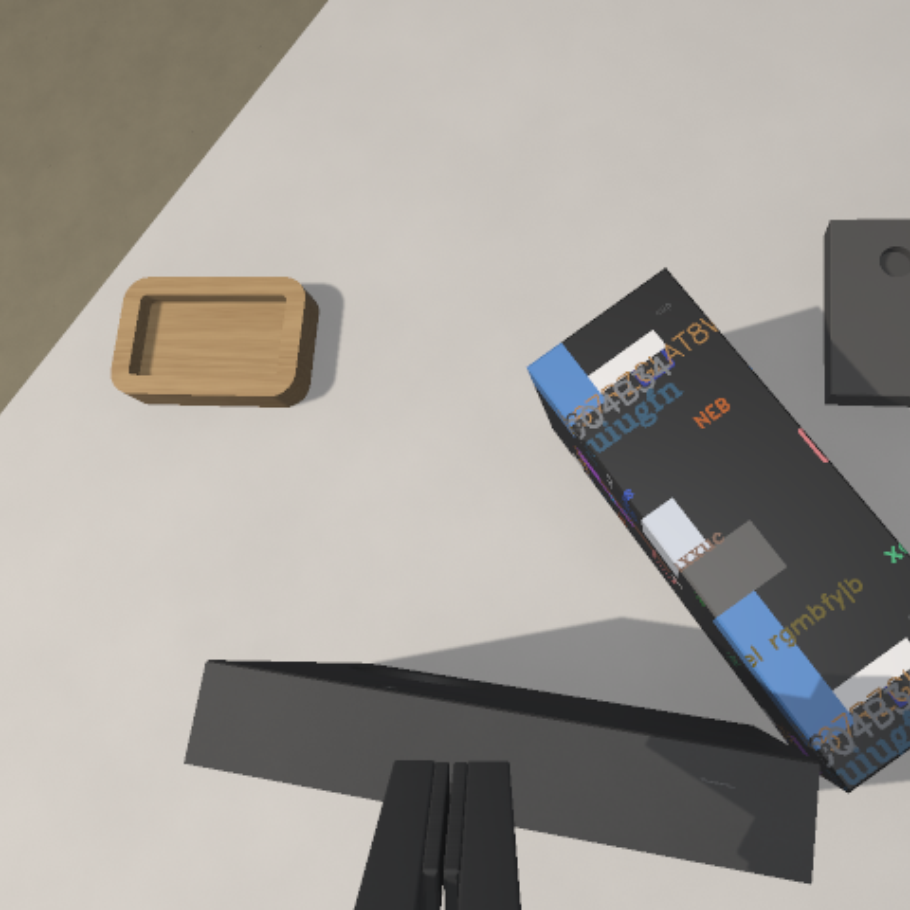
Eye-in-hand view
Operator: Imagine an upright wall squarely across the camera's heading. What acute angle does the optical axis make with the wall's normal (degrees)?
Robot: 72
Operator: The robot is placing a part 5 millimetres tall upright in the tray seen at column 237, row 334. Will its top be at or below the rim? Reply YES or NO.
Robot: YES
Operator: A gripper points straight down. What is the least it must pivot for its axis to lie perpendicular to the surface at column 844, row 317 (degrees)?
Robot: 0
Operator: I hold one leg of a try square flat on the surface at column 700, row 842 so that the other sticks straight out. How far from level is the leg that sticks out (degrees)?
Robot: 90
